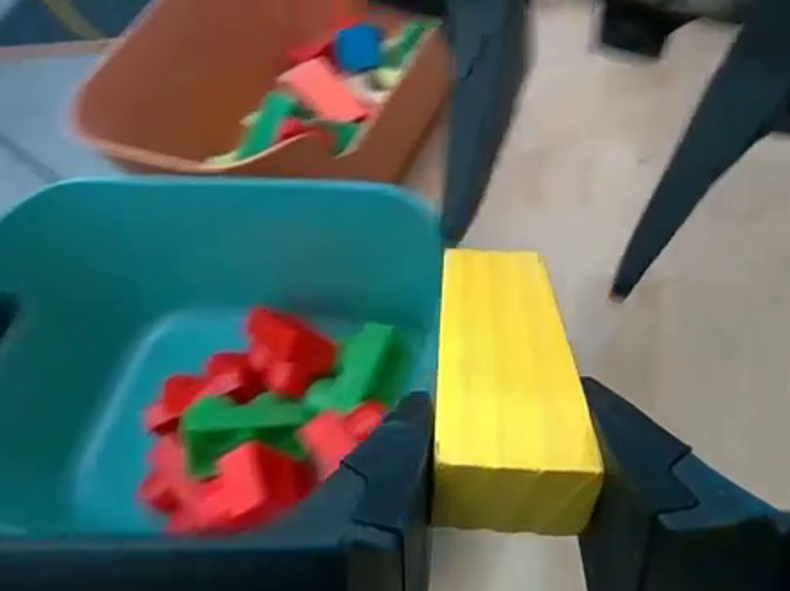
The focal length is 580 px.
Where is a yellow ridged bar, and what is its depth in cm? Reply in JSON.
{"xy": [517, 481], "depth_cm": 7.5}
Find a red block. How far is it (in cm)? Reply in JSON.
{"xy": [265, 481], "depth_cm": 26.5}
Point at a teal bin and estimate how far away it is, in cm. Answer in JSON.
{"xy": [110, 283], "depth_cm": 36.7}
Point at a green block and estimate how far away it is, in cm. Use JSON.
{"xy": [224, 425], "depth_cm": 29.4}
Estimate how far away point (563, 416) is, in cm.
8.9
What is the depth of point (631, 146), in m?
0.388
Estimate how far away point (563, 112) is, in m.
0.417
